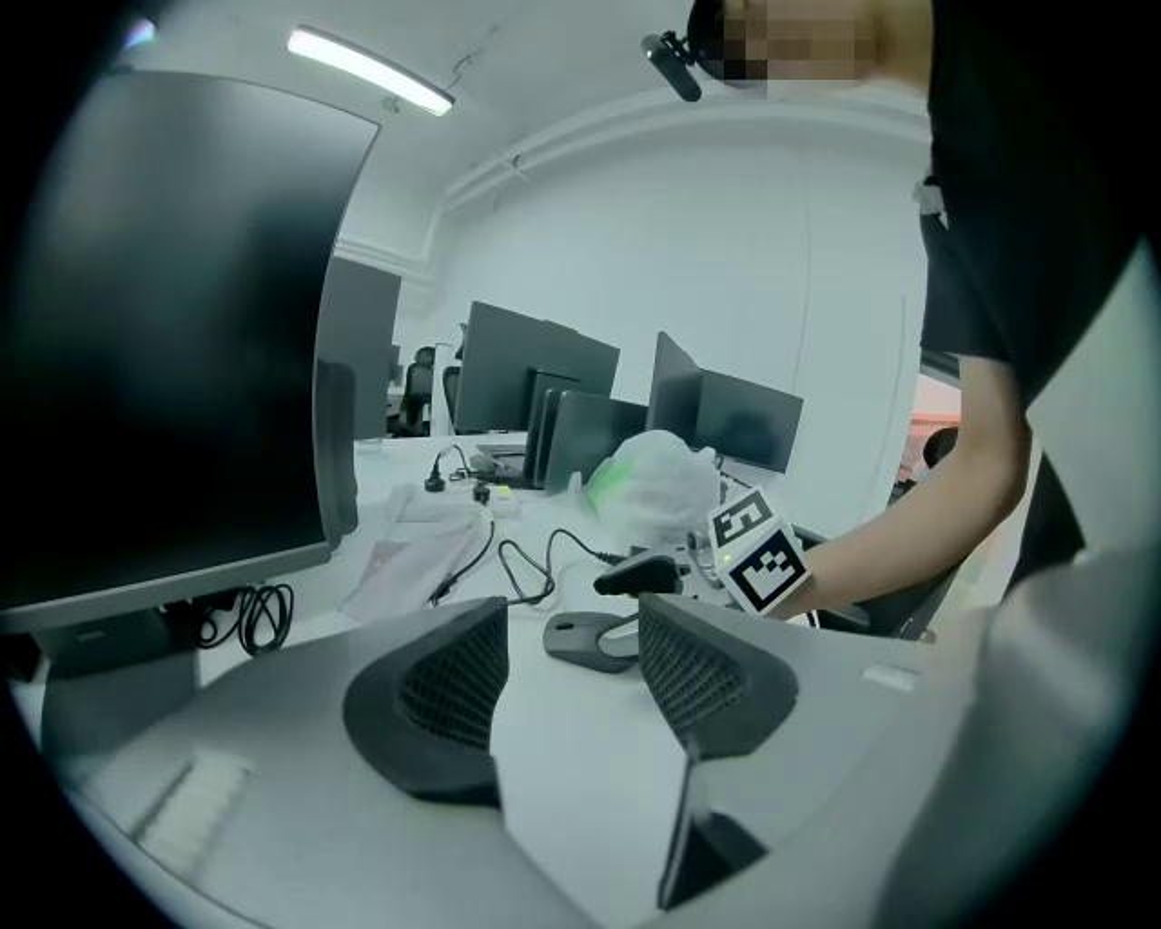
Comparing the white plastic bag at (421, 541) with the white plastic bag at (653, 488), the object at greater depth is the white plastic bag at (653, 488).
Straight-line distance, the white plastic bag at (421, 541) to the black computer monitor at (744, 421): 124.3 cm.
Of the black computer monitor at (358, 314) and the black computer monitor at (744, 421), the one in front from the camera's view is the black computer monitor at (358, 314).
